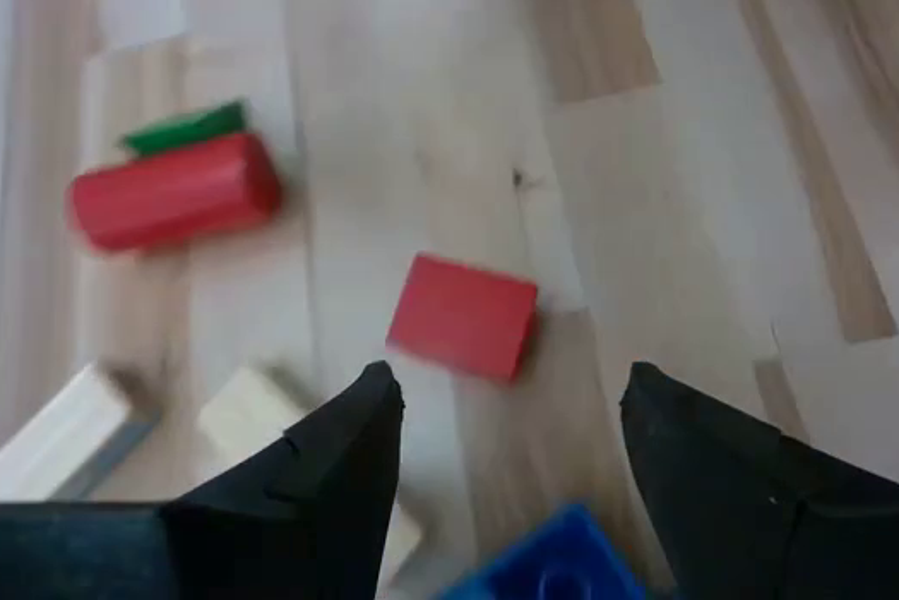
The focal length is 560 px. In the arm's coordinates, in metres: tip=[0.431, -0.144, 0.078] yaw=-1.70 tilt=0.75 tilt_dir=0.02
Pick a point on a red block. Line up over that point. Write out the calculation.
Red block: at (463, 319)
Going straight down, the gripper lands at: (523, 439)
Offset right in the image ≈ -0.015 m
Offset up in the image ≈ 0.030 m
Image right, in the arm's axes = (cos(yaw), sin(yaw)) = (cos(-1.70), sin(-1.70)) = (-0.129, -0.992)
Image up, in the arm's axes = (-sin(yaw), cos(yaw)) = (0.992, -0.129)
Move = offset right × image right + offset up × image up = -0.015 × (-0.129, -0.992) + 0.030 × (0.992, -0.129) = (0.032, 0.011) m
Goal = tip + move = (0.431, -0.144) + (0.032, 0.011) = (0.463, -0.133) m
Distance to move = √(0.032² + 0.011²) = 0.034 m
Lined up before moving (within 0.02 m)? 0.034 ≥ 0.02, so no
